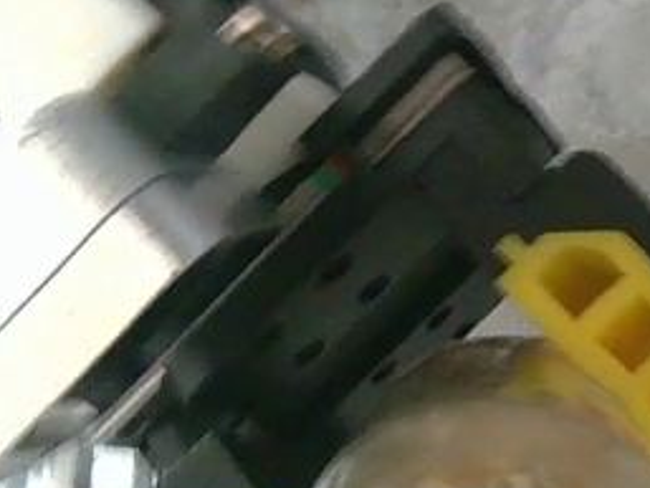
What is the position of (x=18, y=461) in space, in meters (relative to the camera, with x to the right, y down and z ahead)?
(-0.034, 0.024, 0.116)

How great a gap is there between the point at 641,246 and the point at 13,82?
0.292ft

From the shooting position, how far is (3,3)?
114mm

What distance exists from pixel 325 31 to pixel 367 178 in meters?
0.331

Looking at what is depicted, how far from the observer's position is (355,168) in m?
0.163

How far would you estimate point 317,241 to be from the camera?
164 mm

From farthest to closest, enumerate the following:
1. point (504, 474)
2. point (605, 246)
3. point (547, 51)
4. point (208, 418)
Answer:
point (547, 51)
point (208, 418)
point (605, 246)
point (504, 474)

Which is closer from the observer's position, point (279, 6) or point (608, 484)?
point (608, 484)

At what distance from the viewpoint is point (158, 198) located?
0.105 meters

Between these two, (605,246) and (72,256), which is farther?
(605,246)

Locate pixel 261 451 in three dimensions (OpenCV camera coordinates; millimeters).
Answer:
(-10, 35, 172)

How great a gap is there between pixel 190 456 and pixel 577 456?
0.081 m

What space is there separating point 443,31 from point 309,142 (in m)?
0.029

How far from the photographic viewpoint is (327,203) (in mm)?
163

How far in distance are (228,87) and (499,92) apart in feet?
0.221

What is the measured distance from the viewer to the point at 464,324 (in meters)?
0.206

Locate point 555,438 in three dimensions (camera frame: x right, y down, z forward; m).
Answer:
(0.025, 0.021, 0.105)

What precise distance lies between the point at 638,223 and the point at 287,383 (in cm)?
6.9

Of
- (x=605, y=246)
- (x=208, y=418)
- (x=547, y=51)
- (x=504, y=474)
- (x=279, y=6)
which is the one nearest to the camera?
(x=504, y=474)

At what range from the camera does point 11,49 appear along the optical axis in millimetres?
114

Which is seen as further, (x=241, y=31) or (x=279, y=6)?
(x=279, y=6)

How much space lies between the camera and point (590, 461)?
0.102 meters

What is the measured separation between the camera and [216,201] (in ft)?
0.365
